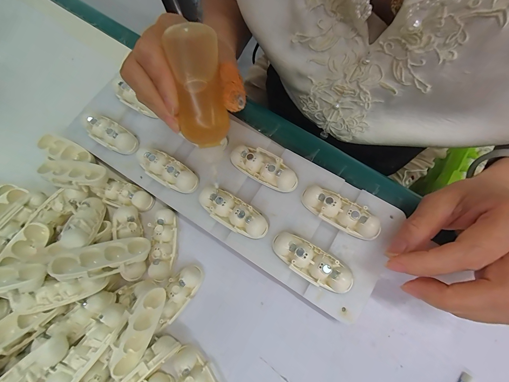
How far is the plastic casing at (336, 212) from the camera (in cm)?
19.4
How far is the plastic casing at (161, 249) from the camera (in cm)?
21.6
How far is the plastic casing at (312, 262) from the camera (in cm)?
18.4
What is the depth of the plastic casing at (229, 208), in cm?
20.2
